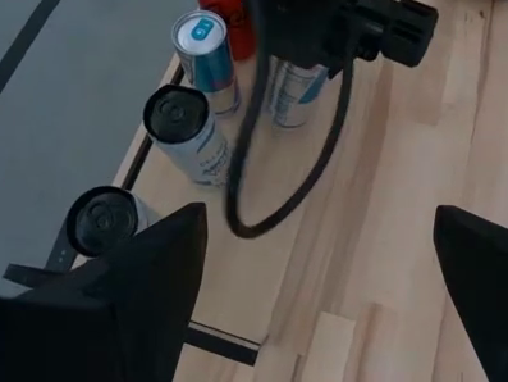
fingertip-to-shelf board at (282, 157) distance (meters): 0.384
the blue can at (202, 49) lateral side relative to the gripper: left
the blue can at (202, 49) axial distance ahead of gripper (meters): 0.304
